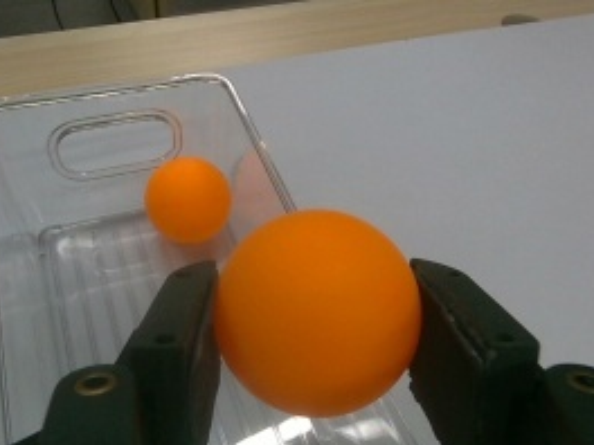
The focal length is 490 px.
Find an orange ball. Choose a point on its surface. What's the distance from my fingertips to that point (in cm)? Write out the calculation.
Where the fingertips would meet: pixel (307, 302), depth ~ 11.4 cm
Orange ball: pixel (187, 198), depth ~ 21.6 cm
Ahead = object depth - fingertip depth = 21.6 - 11.4 = 10.2 cm
Right of the fingertips ~ -4.4 cm
Down from the fingertips ~ -3.9 cm
Total distance = sqrt(ahead**2 + right**2 + down**2) = sqrt(10.2**2 + (-4.4)**2 + (-3.9)**2) = 11.8 cm
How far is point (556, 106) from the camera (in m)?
0.34
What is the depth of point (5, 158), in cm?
19.7
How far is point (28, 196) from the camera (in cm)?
22.5
